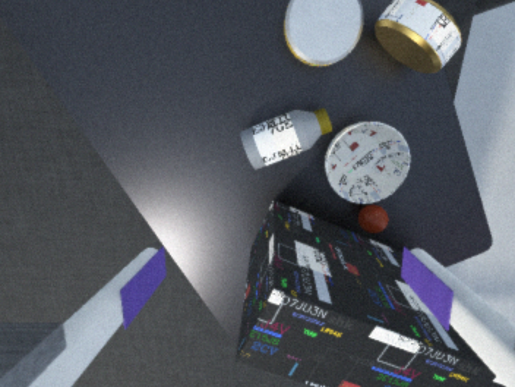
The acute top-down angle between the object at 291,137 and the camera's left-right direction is 23°.
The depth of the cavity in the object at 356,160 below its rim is 2 in.
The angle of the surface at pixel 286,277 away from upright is 0°.
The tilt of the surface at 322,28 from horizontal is 0°.
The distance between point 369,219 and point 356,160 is 3 in.
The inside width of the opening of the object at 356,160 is 4 in.
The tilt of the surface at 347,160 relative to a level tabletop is 0°.
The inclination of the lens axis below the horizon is 69°.
